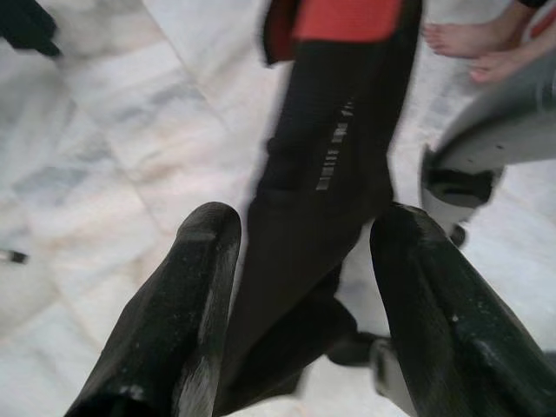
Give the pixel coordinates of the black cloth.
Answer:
[322,174]

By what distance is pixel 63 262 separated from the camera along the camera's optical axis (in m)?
0.82

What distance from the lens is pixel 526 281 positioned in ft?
2.43

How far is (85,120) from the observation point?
0.93m

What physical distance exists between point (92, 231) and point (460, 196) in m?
0.80

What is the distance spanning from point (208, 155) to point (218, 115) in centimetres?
11.5

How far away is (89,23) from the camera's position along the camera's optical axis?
3.340ft

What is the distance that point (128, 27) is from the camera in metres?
1.01

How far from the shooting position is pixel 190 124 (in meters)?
0.90

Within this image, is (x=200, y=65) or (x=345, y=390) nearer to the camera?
(x=345, y=390)

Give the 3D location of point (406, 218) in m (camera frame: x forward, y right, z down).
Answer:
(0.096, 0.035, 0.003)

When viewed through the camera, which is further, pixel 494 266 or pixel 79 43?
pixel 79 43

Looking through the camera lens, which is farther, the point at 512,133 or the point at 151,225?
the point at 151,225

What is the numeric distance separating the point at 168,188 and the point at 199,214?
0.80 metres

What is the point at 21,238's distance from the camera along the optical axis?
2.792 feet

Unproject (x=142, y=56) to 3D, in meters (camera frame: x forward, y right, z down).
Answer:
(0.974, -0.387, -0.430)

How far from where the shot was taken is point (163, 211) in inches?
33.13

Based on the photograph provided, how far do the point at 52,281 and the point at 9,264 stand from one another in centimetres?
12.6
